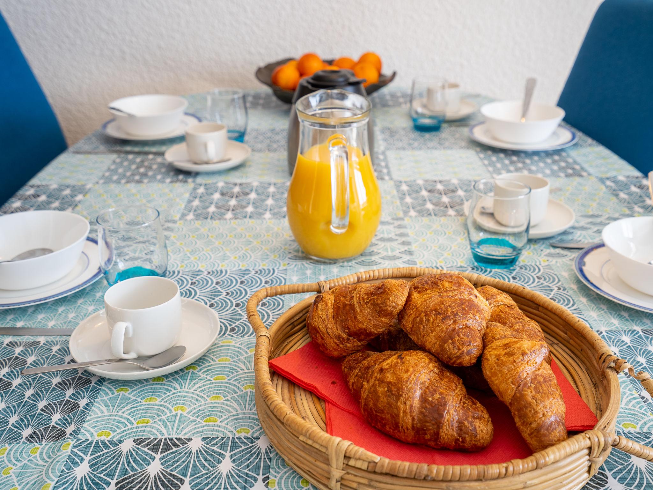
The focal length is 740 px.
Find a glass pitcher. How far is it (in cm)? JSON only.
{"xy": [333, 177], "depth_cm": 82.2}
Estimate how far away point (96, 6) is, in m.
1.894
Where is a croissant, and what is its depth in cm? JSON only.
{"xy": [523, 372], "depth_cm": 61.6}
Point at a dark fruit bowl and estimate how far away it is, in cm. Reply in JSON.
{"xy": [289, 93], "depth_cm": 146.0}
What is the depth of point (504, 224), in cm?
89.7
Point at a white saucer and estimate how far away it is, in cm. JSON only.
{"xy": [188, 337], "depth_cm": 78.3}
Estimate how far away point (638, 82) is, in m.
1.393
